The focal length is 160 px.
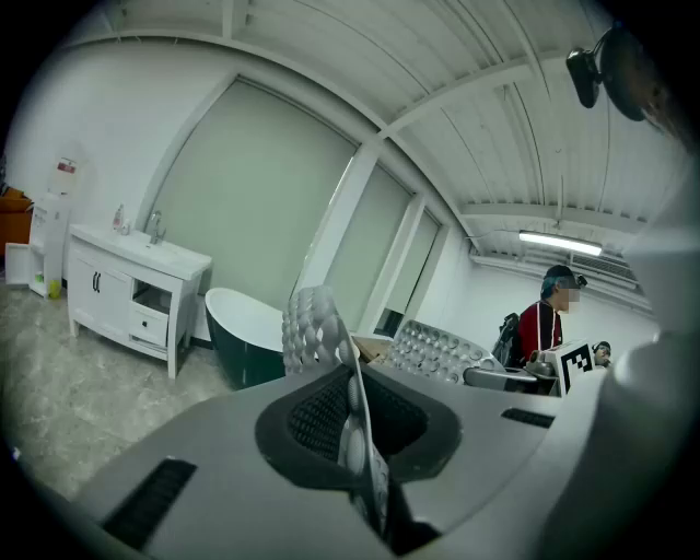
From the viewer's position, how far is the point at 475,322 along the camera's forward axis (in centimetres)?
289.3

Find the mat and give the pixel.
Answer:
(313, 329)

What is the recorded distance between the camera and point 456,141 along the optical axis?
4.203 ft

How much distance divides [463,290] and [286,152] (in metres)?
3.876

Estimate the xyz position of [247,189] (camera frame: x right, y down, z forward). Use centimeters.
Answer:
(-90.3, -81.0, 121.3)

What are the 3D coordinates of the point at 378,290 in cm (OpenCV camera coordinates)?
(37.7, 12.1, 212.3)

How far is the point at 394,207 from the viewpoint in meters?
2.040

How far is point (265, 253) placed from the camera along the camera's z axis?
4.699 ft

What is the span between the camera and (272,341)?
4.517 feet

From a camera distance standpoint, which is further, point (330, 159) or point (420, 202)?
point (420, 202)

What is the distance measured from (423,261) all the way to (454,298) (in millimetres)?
1201

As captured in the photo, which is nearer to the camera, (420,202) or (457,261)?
(420,202)

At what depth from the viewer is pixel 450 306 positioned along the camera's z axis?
302.3 centimetres

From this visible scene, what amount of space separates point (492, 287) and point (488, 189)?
210.4 centimetres

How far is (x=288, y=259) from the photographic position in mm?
1556

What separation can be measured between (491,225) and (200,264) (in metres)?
3.862

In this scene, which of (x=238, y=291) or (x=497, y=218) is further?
(x=497, y=218)

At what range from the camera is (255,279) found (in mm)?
1437
